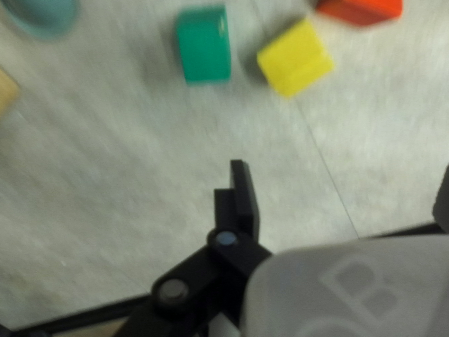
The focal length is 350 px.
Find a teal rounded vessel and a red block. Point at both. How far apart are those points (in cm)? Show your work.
Teal rounded vessel: at (44, 12), depth ≈ 23.5 cm
Red block: at (362, 5), depth ≈ 20.1 cm
Difference in the image plane ≈ 20.2 cm
Depth difference = 23.5 - 20.1 = 3.4 cm
Distance = √(difference in the image plane² + depth difference²) = √(20.2² + 3.4²) = 20.5 cm
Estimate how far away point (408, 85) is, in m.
0.270
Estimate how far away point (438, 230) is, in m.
0.366
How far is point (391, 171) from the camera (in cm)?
32.9
